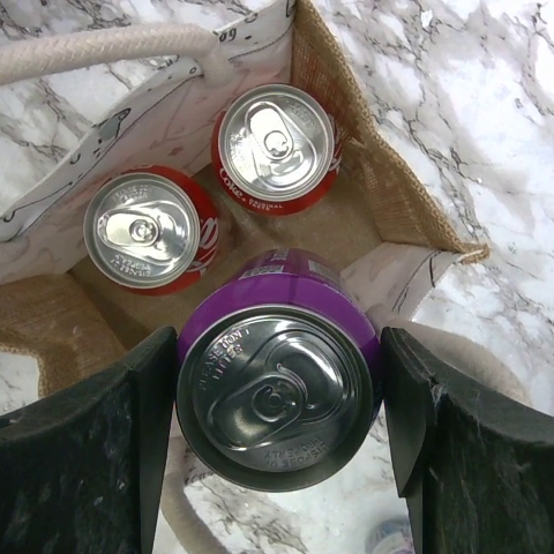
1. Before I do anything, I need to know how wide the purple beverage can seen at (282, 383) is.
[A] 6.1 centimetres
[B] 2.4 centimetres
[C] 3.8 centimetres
A
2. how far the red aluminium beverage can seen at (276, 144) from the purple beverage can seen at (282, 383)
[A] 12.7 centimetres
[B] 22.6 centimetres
A
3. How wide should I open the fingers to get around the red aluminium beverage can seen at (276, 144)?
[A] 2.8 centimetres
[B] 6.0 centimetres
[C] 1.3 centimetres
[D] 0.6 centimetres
B
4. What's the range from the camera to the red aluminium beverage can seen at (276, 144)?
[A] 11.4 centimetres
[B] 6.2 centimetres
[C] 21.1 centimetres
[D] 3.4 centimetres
C
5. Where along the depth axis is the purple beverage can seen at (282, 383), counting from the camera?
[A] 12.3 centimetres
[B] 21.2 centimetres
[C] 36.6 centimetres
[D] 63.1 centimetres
A
